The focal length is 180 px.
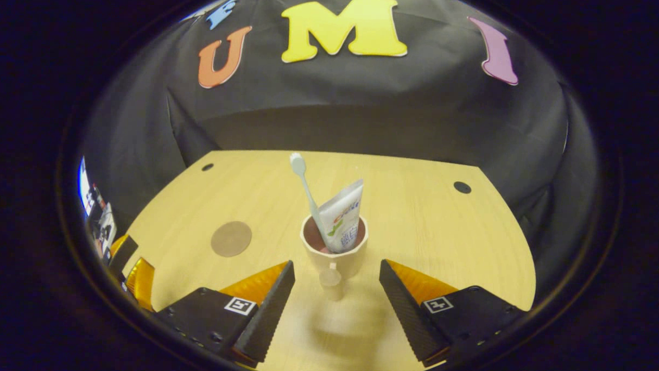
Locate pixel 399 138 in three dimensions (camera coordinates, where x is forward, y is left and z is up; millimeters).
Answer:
(458, -201, 154)

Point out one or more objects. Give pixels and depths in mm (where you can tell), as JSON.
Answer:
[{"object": "toothbrush", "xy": [306, 191]}, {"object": "coaster", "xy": [231, 238], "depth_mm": 290}, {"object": "tabletop", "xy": [424, 226], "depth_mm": 282}, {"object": "toothpaste", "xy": [343, 215], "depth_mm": 145}, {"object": "cup", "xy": [334, 252], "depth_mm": 168}]

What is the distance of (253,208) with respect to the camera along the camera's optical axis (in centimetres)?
36.1

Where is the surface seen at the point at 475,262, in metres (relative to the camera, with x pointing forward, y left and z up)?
(0.190, -0.250, -0.151)

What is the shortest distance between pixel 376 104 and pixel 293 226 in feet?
1.271

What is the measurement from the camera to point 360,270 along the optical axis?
22.9 cm

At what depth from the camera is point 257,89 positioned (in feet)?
1.471

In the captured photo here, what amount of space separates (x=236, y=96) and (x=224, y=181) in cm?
34.2

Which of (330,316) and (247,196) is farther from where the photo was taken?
(247,196)

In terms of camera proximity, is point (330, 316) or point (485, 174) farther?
point (485, 174)

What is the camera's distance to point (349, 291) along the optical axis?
200 millimetres

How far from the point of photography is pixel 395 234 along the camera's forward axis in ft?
0.908

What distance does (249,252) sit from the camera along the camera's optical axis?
264 mm

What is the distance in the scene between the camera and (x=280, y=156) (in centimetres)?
56.3

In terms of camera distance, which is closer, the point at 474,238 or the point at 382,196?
the point at 474,238

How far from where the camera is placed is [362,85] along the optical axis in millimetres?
375

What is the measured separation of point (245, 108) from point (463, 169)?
0.754 metres

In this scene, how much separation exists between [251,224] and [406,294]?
0.318 m
